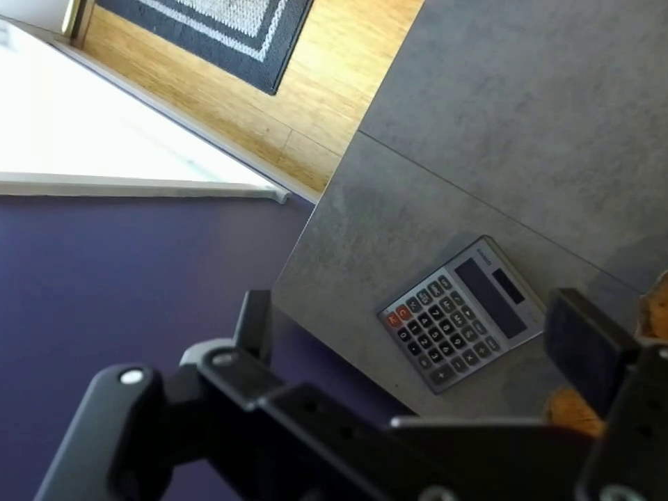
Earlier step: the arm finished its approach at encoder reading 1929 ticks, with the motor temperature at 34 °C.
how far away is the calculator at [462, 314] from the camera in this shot From the lens, the calculator at [462, 314] is about 51.2 centimeters away.
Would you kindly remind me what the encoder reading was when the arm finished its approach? The encoder reading was 1929 ticks.
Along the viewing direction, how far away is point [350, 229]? From where the picture was taken, point [350, 229] is about 55.7 centimeters away.
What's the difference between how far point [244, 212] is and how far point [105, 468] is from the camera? Point [244, 212] is more remote from the camera than point [105, 468] by 88.3 centimeters.
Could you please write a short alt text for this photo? A gripper's view of a calculator lying on a grey tabletop beside a purple wall.
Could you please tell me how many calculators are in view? Just one
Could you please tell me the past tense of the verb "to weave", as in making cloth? Wove
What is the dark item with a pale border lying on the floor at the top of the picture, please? It is a rug or floor mat.
